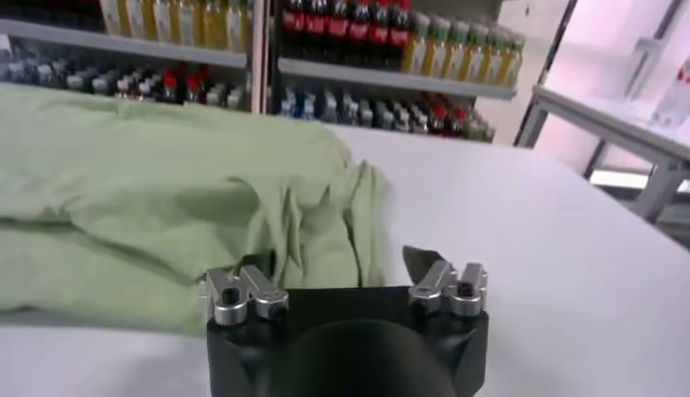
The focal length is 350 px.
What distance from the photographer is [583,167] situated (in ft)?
8.01

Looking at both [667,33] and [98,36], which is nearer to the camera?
[98,36]

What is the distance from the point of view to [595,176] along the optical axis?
2.40m

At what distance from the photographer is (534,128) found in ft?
3.84

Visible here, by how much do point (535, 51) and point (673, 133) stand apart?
0.63 metres

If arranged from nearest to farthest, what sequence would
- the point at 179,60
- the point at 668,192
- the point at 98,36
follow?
the point at 668,192
the point at 98,36
the point at 179,60

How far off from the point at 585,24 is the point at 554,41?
959mm

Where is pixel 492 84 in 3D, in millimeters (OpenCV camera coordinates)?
(520, -418, 1275)

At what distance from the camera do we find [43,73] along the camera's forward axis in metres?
1.11

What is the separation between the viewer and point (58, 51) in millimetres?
1257

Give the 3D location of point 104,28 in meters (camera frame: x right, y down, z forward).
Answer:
(-0.758, -0.530, 1.084)

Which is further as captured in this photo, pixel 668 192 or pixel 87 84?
pixel 87 84

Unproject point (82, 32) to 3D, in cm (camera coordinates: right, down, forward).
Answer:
(-79.1, -49.6, 104.0)

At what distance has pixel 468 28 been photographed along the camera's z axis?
3.891 ft

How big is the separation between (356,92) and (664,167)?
3.351 ft

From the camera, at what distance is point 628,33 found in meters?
1.78

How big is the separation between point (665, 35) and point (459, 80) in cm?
134.1

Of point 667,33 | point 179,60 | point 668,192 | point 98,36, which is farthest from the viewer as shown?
point 667,33

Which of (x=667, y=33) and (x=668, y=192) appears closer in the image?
(x=668, y=192)

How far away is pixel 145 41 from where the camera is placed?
108.3cm

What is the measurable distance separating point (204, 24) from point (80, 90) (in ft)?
1.51

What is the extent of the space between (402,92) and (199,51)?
783mm

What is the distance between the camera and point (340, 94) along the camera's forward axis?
1413 millimetres
